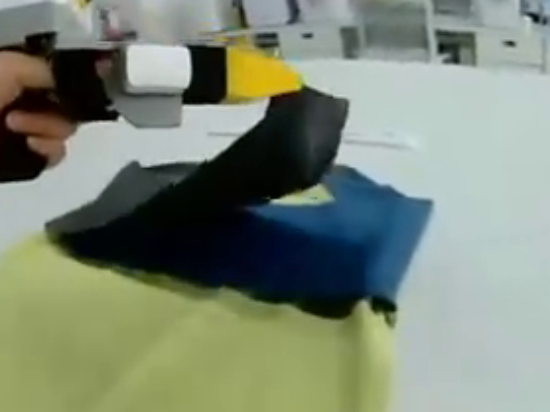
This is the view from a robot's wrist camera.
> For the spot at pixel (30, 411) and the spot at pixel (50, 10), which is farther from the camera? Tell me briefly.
The spot at pixel (30, 411) is the more distant one.
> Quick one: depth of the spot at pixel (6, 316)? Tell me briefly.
10.4 in or so.
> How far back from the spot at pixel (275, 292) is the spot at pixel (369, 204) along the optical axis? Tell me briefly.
About 3.6 in.
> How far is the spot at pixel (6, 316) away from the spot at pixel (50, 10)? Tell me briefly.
The distance is about 9.1 in.
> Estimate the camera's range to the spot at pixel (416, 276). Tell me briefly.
Its depth is about 10.9 in.
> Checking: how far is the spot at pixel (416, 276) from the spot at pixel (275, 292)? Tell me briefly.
Estimated: 3.9 in.
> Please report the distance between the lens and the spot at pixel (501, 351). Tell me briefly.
8.2 in from the camera.
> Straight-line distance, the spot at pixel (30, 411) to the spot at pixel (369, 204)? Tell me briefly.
Just about 12.0 in.
